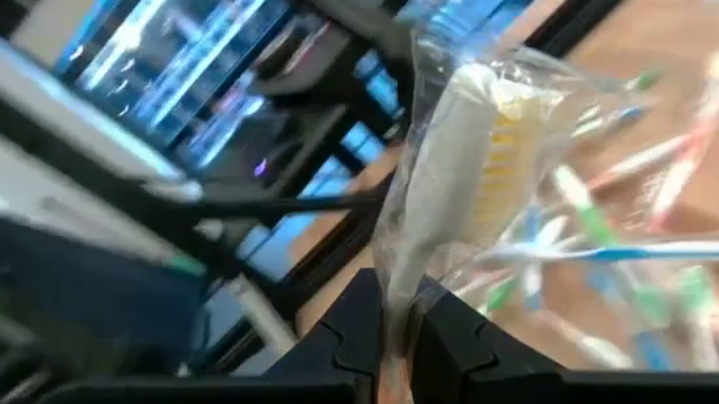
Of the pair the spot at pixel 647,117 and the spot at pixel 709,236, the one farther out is the spot at pixel 647,117.
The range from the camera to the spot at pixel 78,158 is 47.2 cm.
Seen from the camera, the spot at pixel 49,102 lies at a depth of 303.8 cm.
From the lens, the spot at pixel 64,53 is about 305.8 cm away.
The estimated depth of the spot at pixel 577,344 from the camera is 31.6 cm.
